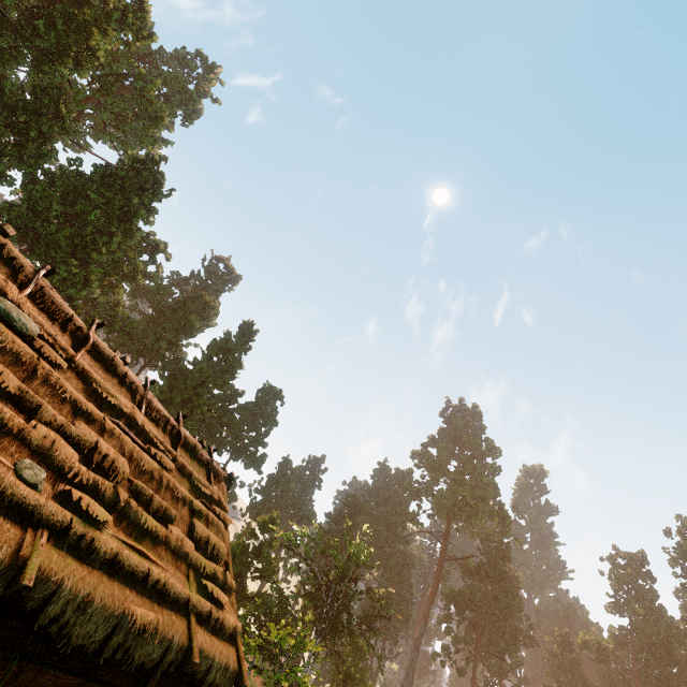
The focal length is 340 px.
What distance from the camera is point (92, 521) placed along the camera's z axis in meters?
6.43

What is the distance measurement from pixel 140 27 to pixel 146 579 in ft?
143

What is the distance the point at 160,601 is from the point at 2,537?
11.7ft

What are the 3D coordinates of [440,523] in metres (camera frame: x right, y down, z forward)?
(22.25, 41.19, 78.69)

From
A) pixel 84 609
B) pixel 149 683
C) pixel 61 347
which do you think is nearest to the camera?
pixel 84 609

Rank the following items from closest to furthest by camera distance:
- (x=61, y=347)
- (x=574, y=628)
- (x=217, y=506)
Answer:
(x=61, y=347) → (x=217, y=506) → (x=574, y=628)

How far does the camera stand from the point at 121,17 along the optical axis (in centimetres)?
3048

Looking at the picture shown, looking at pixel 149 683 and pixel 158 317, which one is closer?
pixel 149 683

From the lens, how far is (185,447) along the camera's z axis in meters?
11.4

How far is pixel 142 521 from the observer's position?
7488mm

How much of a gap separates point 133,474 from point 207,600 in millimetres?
3591

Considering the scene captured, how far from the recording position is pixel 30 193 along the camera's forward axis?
24.2m

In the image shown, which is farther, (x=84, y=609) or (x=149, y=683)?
(x=149, y=683)

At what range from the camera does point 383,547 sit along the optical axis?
6222cm

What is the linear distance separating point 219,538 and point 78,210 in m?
29.2

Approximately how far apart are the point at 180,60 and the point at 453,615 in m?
110

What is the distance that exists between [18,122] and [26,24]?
6.88m

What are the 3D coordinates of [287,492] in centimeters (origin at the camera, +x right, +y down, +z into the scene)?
(-1080, 2848, 6581)

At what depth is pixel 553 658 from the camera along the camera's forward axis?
5078 centimetres

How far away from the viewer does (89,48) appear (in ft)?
86.0

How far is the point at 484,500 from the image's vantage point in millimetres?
53438

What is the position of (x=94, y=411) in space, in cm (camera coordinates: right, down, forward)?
(-563, 154, 778)

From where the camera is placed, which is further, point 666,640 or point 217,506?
point 666,640
